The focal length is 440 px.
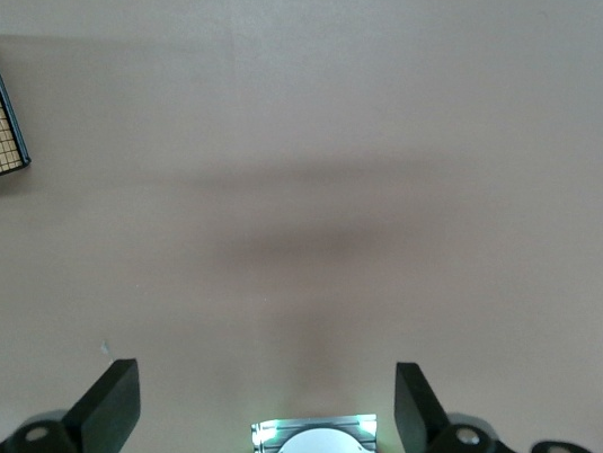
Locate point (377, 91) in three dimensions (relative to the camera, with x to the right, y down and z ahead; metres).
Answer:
(0.092, -0.165, 0.529)

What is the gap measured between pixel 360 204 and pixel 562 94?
0.29 metres

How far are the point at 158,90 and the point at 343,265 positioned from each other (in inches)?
12.87

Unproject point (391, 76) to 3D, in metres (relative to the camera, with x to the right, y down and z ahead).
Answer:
(0.110, -0.183, 0.524)

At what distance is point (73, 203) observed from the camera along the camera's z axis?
564 millimetres

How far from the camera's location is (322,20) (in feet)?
1.65

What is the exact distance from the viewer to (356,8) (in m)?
0.50

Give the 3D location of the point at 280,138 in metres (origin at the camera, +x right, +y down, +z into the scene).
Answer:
(-0.027, -0.111, 0.544)

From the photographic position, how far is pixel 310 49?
0.51 m

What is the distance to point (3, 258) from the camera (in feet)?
1.92

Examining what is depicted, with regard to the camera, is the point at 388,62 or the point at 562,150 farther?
the point at 562,150

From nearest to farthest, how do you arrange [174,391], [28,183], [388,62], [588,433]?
[388,62] → [28,183] → [174,391] → [588,433]

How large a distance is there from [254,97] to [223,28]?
0.280 feet

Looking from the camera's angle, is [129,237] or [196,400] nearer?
[129,237]

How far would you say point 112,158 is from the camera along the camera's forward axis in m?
0.55

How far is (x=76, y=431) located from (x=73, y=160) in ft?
1.67

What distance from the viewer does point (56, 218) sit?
0.57m

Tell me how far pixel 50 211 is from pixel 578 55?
2.281ft

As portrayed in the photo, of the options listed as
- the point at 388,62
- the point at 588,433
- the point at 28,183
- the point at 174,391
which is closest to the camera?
the point at 388,62

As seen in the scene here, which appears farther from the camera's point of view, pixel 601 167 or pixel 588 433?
pixel 588 433

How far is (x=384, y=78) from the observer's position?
525 millimetres

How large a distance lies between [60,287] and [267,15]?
1.491ft

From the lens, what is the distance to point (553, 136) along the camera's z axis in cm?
55.3
